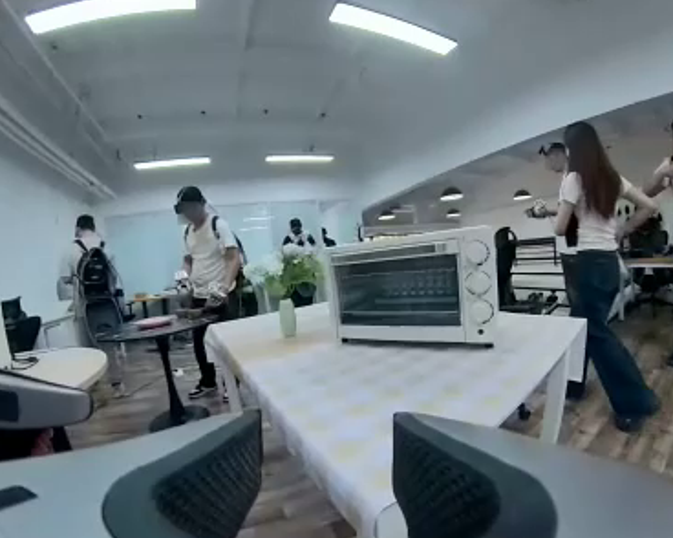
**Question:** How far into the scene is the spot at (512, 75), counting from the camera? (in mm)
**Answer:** 2861 millimeters

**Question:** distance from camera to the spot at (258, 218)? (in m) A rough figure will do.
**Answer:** 5.66 meters

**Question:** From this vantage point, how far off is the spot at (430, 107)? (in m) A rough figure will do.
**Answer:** 4.16 meters

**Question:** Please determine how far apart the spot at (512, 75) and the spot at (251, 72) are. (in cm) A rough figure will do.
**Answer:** 367 centimeters

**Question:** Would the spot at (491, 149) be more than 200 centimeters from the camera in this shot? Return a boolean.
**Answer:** True

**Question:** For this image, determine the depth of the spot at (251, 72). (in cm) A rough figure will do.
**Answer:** 361 centimeters

